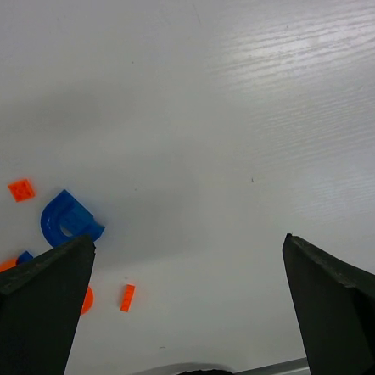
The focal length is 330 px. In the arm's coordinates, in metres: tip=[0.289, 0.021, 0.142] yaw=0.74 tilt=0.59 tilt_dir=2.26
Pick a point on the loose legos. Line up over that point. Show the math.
Loose legos: pixel (67, 225)
Going straight down, the gripper lands at: (187, 178)
Error right in the picture ≈ -0.100 m
Error up in the picture ≈ -0.035 m
Picture right, in the arm's axes = (cos(yaw), sin(yaw)) = (cos(0.74), sin(0.74)) = (0.738, 0.674)
Picture up, in the arm's axes = (-sin(yaw), cos(yaw)) = (-0.674, 0.738)
Move = error right * picture right + error up * picture up = -0.100 * (0.738, 0.674) + (-0.035) * (-0.674, 0.738) = (-0.050, -0.093) m
Goal = tip + move = (0.289, 0.021) + (-0.050, -0.093) = (0.239, -0.072) m
Distance to move = sqrt((-0.050)^2 + (-0.093)^2) = 0.106 m
Lined up already (within 0.02 m)? 0.106 >= 0.02, so no
